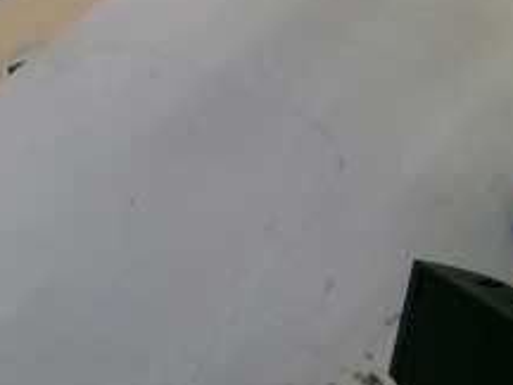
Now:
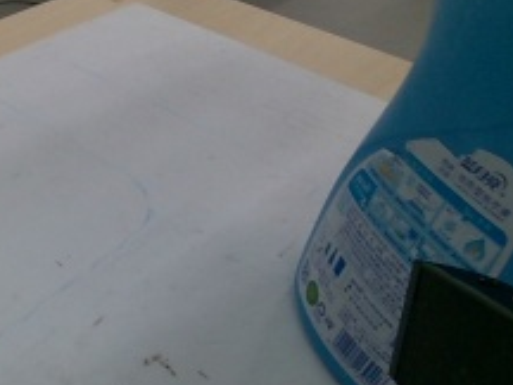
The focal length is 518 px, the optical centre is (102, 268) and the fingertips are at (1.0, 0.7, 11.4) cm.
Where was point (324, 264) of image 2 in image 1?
out of view
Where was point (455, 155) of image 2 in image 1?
out of view
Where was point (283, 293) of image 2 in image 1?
[505, 232]
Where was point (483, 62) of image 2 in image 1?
out of view
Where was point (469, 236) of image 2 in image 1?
out of view
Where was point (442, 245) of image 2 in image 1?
out of view
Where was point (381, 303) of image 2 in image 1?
out of view
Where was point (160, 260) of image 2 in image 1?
[369, 211]
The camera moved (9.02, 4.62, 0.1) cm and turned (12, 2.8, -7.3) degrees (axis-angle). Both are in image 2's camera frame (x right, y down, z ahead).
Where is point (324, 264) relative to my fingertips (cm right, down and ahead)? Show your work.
In image 1: out of view, so can't triangulate
Depth by eye ≈ 21.2 cm
Right of the camera = (x - centre x) * depth / focal length = (324 - 102) * 21.2 / 518 = 9.1 cm
Down from the camera = (y - centre y) * depth / focal length = (264 - 268) * 21.2 / 518 = -0.2 cm
From the fingertips = (right, down, depth) - fingertips = (9.1, -0.2, 21.2) - (1.0, 0.7, 11.4) = (8.1, -0.9, 9.8) cm
Between the fingers? no
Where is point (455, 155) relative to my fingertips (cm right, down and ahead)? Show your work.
In image 1: out of view, so can't triangulate
Depth by eye ≈ 14.4 cm
Right of the camera = (x - centre x) * depth / focal length = (455 - 102) * 14.4 / 518 = 9.8 cm
Down from the camera = (y - centre y) * depth / focal length = (155 - 268) * 14.4 / 518 = -3.1 cm
From the fingertips = (right, down, depth) - fingertips = (9.8, -3.1, 14.4) - (1.0, 0.7, 11.4) = (8.8, -3.8, 3.0) cm
Between the fingers? no
